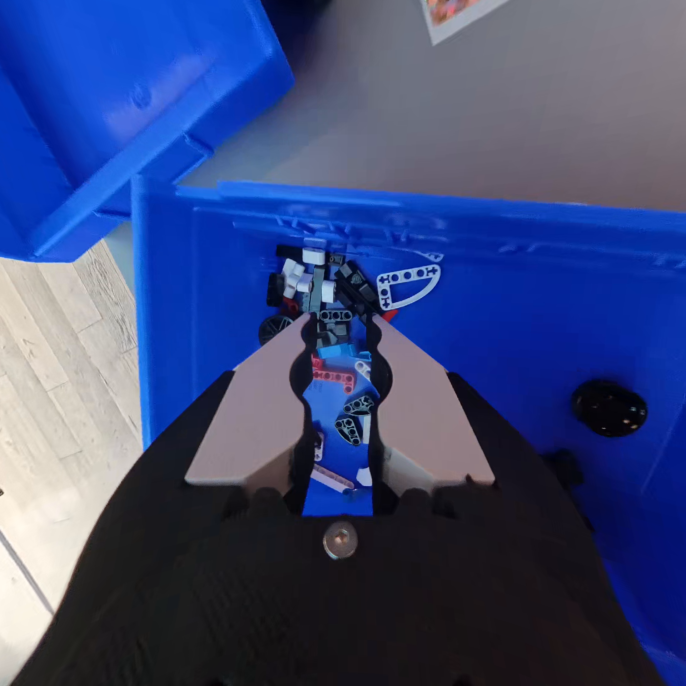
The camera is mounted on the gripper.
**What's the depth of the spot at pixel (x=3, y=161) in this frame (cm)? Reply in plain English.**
In this image, the depth of the spot at pixel (x=3, y=161) is roughly 19.3cm.

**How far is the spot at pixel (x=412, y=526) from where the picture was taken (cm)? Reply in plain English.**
The camera sees the spot at pixel (x=412, y=526) at a depth of 5.2cm.

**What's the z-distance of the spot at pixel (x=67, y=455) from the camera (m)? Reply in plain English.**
The estimated depth of the spot at pixel (x=67, y=455) from the camera is 1.342m.

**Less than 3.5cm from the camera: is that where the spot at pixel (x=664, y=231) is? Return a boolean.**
false

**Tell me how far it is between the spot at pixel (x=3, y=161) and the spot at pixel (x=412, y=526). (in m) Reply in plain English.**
From the spot at pixel (x=3, y=161) to the spot at pixel (x=412, y=526) it is 0.319m.

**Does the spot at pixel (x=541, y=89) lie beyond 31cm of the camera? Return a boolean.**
false

